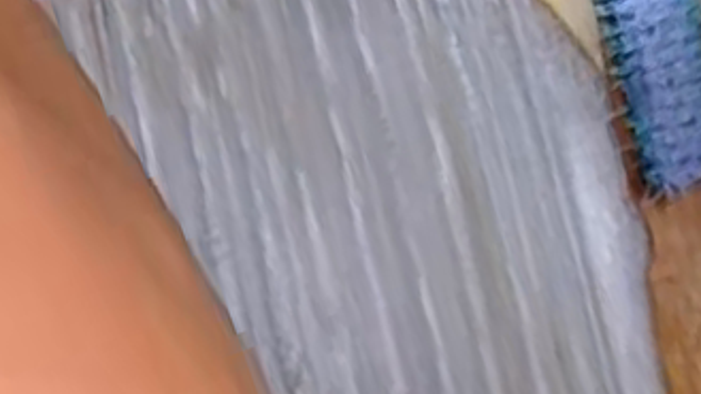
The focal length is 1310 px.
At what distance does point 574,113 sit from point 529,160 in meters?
0.03

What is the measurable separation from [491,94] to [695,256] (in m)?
0.10

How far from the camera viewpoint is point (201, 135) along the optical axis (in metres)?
0.52

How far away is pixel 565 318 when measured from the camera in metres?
0.51

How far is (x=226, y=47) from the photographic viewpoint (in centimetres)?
51.8

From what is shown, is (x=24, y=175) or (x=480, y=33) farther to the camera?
(x=480, y=33)

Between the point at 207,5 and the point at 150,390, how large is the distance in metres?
0.31

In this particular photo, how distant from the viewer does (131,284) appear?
23.2 centimetres

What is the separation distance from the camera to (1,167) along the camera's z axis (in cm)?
22.4

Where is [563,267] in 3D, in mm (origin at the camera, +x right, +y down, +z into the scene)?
(84, 28, 513)

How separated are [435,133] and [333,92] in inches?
1.71

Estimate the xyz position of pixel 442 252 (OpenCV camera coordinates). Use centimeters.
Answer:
(3.6, 2.2, 51.0)

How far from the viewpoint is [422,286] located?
50.9 centimetres

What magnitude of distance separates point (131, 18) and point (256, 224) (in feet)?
0.32

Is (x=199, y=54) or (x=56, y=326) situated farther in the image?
(x=199, y=54)

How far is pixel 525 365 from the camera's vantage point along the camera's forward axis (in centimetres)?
50.7

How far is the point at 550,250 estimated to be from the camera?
20.22 inches

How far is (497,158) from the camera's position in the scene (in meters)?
0.52

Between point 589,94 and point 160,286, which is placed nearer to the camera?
point 160,286

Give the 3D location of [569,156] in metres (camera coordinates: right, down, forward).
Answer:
(0.088, -0.016, 0.520)

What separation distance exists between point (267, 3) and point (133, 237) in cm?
29.7
